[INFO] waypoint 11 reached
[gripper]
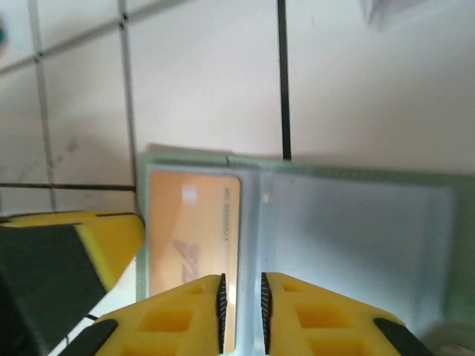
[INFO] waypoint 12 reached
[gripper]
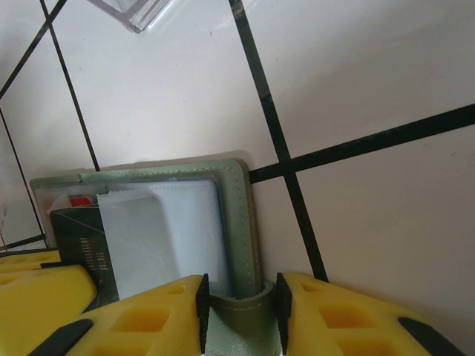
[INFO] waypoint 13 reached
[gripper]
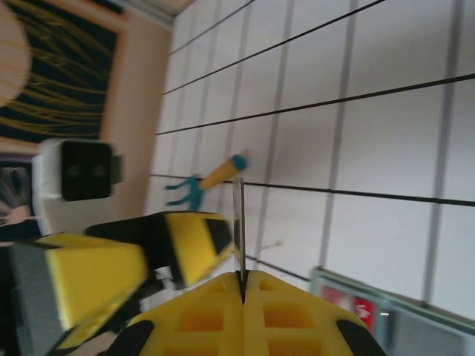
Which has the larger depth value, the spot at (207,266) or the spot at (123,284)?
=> the spot at (207,266)
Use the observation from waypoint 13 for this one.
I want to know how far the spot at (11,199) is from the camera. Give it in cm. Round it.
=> 61 cm
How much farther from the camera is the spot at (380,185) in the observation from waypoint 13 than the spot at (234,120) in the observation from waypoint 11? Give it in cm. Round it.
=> 13 cm
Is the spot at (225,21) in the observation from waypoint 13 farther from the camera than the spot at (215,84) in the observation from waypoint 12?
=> yep
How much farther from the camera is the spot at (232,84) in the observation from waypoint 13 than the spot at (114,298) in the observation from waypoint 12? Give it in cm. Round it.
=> 36 cm
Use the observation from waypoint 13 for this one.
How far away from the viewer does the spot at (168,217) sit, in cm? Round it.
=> 22 cm
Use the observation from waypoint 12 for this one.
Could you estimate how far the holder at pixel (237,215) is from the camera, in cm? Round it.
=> 9 cm
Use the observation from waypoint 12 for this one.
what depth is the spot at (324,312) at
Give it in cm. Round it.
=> 7 cm
